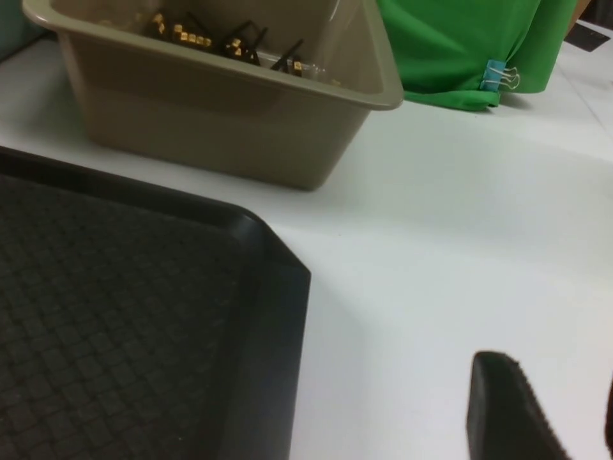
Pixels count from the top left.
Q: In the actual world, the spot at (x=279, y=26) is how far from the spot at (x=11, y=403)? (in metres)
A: It comes to 0.450 metres.
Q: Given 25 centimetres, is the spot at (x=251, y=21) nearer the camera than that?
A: no
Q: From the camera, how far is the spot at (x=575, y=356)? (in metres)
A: Its depth is about 0.345 metres.
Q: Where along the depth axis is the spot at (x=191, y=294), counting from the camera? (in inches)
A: Approximately 12.2 inches.
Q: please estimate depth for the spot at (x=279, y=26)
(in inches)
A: 23.1 inches from the camera.
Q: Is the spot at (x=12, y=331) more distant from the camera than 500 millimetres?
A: no
